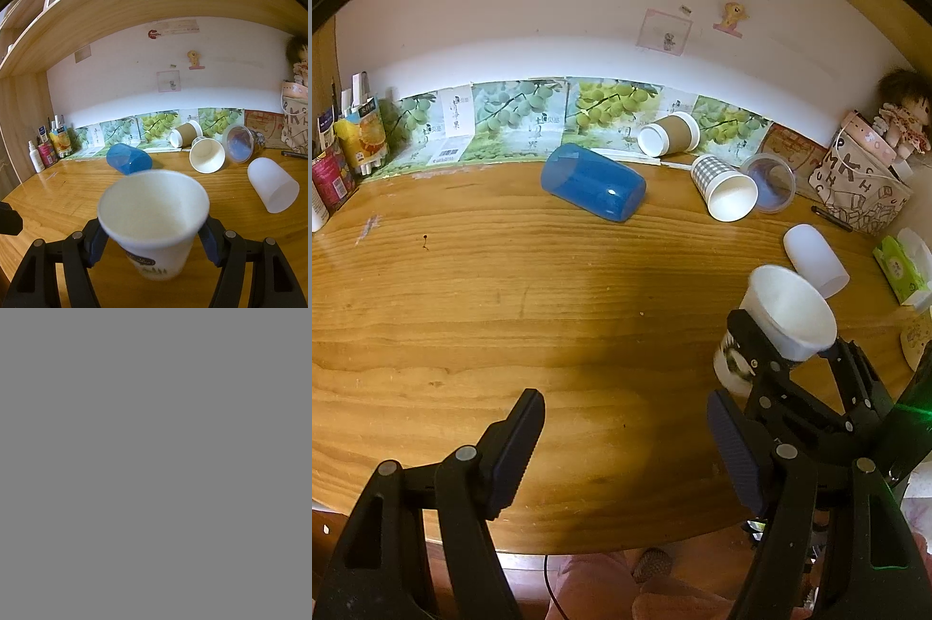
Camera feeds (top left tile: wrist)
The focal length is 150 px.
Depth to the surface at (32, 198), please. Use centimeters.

28.5 cm

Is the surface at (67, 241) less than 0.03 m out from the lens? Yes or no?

no

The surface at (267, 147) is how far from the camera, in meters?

0.342 m

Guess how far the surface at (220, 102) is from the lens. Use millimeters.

407 mm

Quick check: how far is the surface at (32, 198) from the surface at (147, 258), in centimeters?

39.8 cm

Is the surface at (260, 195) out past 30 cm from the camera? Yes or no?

no

